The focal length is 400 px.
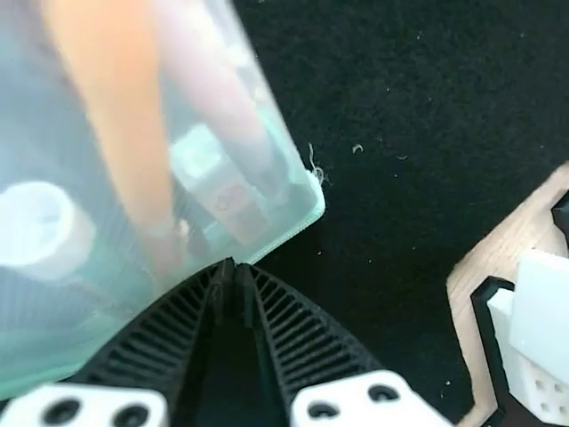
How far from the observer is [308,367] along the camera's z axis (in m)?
0.088

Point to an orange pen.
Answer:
[116, 133]

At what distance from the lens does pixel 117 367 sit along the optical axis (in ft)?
0.277

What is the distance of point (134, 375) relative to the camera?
8.3 cm

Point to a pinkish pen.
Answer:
(226,116)
